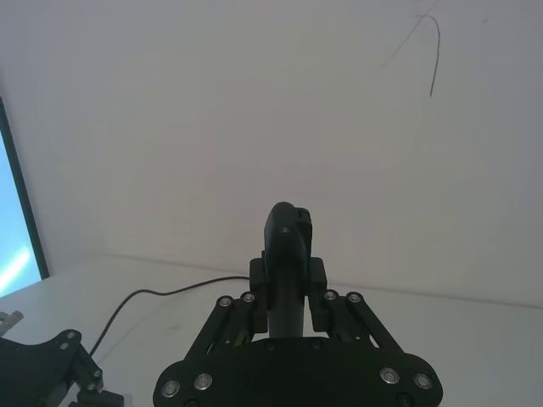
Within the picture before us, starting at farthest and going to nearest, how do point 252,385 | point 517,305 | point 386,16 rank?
point 517,305, point 386,16, point 252,385

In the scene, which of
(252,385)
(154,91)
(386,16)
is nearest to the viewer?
(252,385)

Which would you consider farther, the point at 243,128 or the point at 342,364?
the point at 243,128

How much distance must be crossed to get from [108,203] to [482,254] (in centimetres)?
79.5

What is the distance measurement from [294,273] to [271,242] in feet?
0.06

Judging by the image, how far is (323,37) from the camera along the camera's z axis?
51.2 cm

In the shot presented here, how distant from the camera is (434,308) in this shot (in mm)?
547

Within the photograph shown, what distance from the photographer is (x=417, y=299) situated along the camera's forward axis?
22.59 inches

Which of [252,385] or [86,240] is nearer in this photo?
[252,385]

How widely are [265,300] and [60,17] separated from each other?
0.79 metres

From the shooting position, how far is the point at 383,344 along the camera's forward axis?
12.1cm

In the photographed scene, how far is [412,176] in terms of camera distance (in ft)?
1.76

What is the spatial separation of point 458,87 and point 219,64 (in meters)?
0.39

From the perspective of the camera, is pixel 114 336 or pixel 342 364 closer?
pixel 342 364

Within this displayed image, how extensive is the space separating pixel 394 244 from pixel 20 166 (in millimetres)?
952

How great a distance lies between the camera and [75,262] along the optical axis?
0.94 metres

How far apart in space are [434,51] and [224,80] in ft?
1.11

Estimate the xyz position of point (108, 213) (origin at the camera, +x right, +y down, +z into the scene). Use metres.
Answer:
(-0.408, 0.024, 0.820)

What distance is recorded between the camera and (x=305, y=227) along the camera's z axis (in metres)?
0.15

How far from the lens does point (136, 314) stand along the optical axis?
1.969ft

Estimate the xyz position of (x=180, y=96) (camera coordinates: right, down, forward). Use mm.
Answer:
(-177, -205, 635)

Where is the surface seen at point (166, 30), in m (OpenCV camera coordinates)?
(-0.193, -0.313, 0.600)

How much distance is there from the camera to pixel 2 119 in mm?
827
